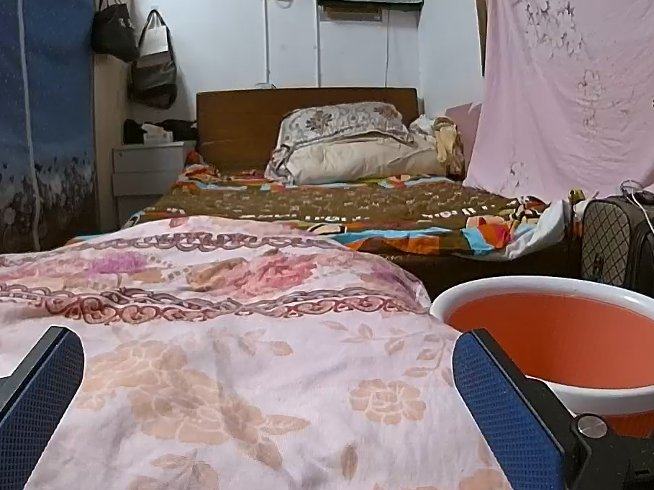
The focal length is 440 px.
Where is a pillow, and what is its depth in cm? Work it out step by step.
Pixel: (352, 119)
Edge pixels: (273, 153), (398, 113)
Size in pixels = sqrt((398 - 273)^2 + (153 - 113)^2) = 131 px
True size: about 72.0 cm
Distance from the camera = focal length * true size / size in pixels = 440 * 72.0 / 131 = 241.8 cm
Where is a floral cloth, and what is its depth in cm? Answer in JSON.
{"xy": [268, 464], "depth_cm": 14.8}
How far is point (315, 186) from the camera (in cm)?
205.8
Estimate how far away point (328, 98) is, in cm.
270.1
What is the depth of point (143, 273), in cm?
39.1
